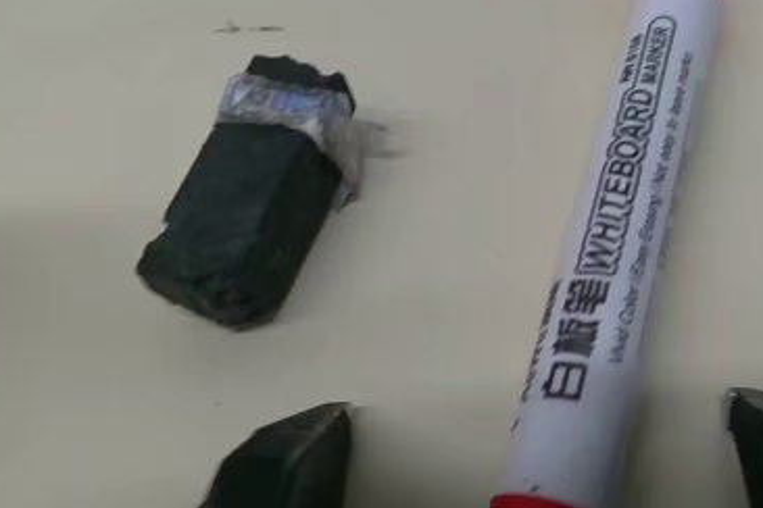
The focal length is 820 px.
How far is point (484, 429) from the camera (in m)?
0.109
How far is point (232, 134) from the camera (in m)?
0.116
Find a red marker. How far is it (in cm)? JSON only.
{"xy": [588, 363], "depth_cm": 10.1}
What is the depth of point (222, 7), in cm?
15.2
